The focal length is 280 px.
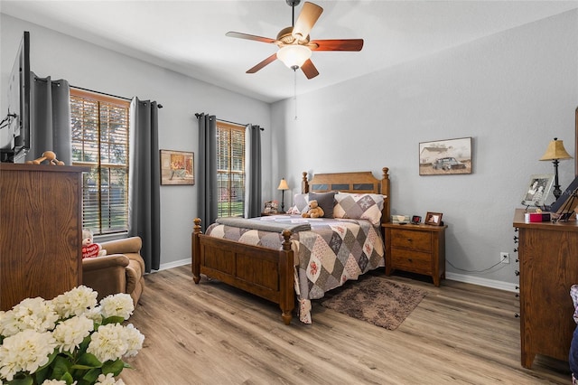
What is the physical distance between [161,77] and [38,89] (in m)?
1.47

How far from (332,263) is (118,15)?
3.30 meters

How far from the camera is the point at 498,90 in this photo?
10.5 feet

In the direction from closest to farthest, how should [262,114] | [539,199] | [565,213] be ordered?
[565,213]
[539,199]
[262,114]

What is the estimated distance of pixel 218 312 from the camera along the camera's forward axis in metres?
2.65

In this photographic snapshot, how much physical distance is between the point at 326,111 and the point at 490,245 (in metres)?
3.04

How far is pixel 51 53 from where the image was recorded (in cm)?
307

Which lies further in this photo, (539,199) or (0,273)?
(539,199)

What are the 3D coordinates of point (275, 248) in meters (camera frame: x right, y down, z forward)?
(-0.12, 0.52, 2.59)

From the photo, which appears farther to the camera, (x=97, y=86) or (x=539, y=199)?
(x=97, y=86)

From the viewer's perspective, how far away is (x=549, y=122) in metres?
2.90

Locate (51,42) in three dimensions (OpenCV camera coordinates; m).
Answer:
(-2.61, -1.64, 3.06)

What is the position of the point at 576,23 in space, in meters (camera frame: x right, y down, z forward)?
(2.85, -1.67, 2.77)

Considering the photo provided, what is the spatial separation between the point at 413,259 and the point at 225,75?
3718 mm

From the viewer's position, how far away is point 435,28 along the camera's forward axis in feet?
10.0

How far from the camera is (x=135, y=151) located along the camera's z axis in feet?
11.9

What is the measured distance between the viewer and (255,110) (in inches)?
211

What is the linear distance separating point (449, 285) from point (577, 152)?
1.82m

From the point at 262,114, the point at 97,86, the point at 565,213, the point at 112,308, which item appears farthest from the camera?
the point at 262,114

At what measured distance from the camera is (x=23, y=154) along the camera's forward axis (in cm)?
171

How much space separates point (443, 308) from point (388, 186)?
1796 millimetres

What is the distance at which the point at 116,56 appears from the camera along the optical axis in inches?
140
